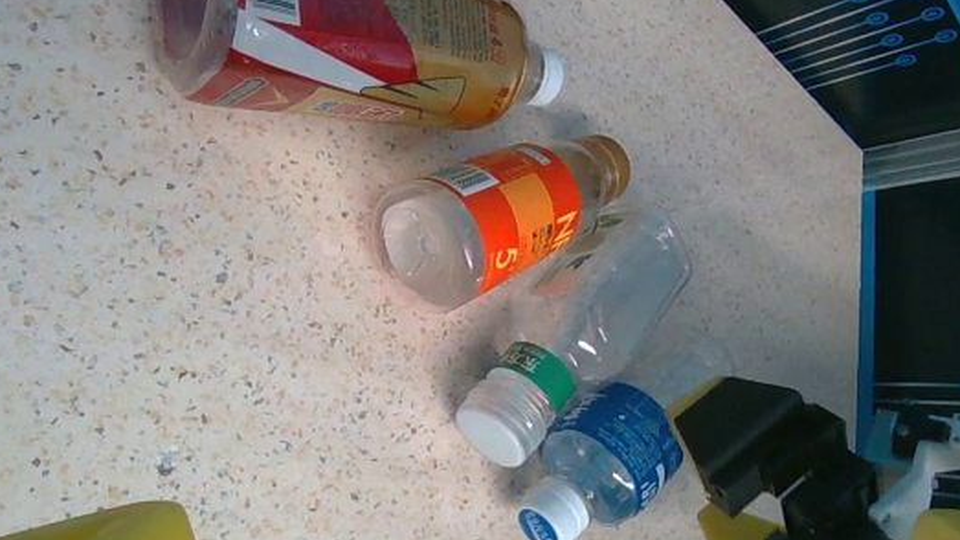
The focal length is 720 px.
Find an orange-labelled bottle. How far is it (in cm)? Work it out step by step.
Location: (492, 217)
Opposite edges: (483, 154), (528, 267)
Apparent size = √((528 − 483)² + (267 − 154)²) = 122 px
True size ≈ 5.5 cm
Distance from the camera = focal length × true size / apparent size = 720 × 5.5 / 122 = 32.5 cm
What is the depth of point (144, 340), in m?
0.256
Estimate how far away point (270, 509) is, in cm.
28.4
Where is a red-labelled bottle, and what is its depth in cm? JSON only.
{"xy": [336, 15], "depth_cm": 25.0}
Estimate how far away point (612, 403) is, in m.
0.376
